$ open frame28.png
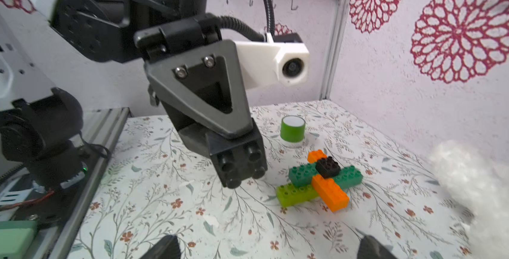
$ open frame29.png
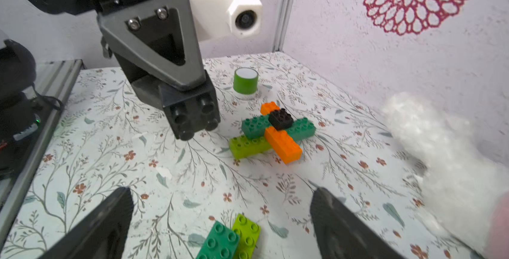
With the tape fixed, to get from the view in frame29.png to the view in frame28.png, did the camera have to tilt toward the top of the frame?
yes

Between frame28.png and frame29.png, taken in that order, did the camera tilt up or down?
down

